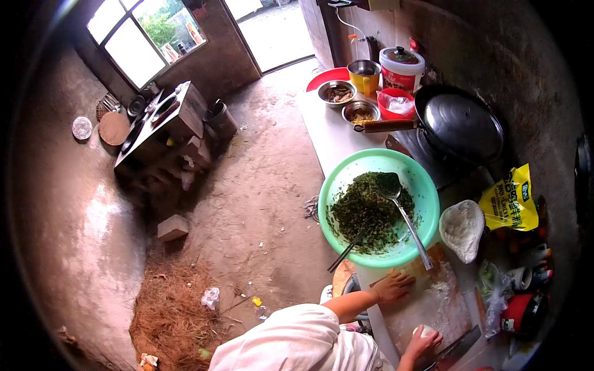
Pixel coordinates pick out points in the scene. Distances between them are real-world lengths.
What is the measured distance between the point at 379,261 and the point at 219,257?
148.2cm

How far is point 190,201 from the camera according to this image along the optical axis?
185.1 cm

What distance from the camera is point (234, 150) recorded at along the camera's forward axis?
195.6cm

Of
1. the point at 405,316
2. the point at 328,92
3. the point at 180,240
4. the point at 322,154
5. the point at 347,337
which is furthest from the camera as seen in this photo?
the point at 180,240

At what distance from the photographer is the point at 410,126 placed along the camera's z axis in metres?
0.445

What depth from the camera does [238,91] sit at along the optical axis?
238.3cm

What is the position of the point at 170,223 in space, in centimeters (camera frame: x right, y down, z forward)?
(-139.5, 45.0, 164.2)

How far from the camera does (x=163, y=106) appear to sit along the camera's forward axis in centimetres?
163.4

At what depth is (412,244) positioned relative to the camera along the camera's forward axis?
47.7cm

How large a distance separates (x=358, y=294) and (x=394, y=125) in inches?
17.68

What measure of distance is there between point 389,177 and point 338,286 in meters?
0.508

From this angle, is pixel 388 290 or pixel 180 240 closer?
pixel 388 290

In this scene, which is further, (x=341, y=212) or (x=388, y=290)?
(x=341, y=212)

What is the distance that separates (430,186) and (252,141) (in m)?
1.761

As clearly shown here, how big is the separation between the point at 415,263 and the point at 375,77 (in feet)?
2.640

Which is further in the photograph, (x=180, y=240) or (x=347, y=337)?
(x=180, y=240)

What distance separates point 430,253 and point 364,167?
0.380 meters

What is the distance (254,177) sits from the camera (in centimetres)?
173.6

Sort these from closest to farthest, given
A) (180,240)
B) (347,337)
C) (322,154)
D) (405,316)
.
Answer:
1. (347,337)
2. (405,316)
3. (322,154)
4. (180,240)

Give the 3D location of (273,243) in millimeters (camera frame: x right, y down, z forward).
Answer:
(-210, 486, 1422)

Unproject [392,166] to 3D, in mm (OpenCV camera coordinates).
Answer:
(316, -52, 602)

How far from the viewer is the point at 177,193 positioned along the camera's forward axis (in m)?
1.851

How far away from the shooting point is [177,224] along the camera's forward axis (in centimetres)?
160.5
